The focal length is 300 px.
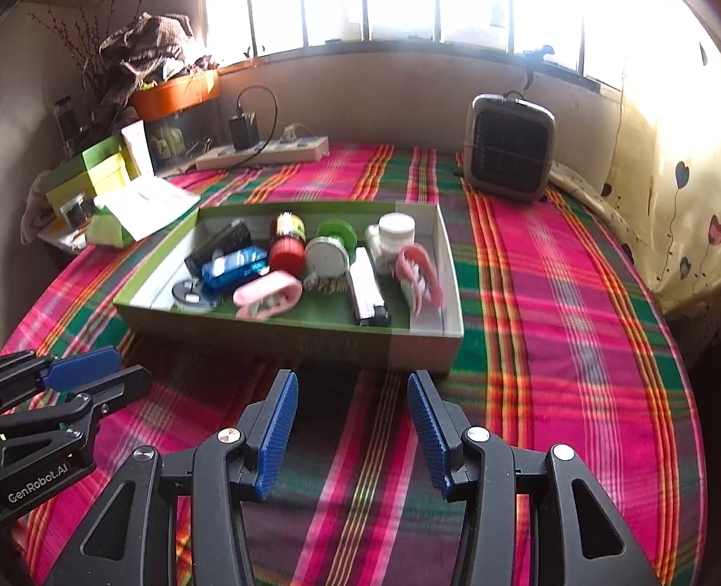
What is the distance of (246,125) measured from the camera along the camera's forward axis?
17.61 inches

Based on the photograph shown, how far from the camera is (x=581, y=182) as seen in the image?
39.9cm

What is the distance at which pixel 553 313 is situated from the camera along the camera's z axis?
0.20m

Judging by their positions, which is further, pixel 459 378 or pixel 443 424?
pixel 459 378

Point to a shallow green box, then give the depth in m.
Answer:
(275, 334), 0.159 m

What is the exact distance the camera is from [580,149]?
0.40 meters

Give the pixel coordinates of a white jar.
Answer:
(396, 232)

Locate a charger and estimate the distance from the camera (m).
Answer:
(244,130), 0.454 m

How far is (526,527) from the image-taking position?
0.315 ft

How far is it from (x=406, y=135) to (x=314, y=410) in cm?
54.8

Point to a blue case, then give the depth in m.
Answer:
(233,267), 0.212 m

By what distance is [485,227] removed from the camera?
29.2cm

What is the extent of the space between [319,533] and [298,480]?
0.03m

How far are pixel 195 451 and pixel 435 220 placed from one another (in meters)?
0.24

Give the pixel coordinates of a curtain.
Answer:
[682, 171]

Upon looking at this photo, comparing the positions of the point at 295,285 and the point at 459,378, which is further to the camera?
the point at 295,285

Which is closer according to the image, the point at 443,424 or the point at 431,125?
the point at 443,424

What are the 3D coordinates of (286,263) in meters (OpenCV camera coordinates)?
(-0.054, -0.022, 0.215)

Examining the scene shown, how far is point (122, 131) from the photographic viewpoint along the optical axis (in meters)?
0.41

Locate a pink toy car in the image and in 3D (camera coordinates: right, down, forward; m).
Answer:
[268,295], at (-0.059, 0.001, 0.186)

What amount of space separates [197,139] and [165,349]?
64.2cm

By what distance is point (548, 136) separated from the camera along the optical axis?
0.895 ft

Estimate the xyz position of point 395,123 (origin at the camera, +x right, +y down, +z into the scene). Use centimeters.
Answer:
(7.2, -33.9, 52.5)
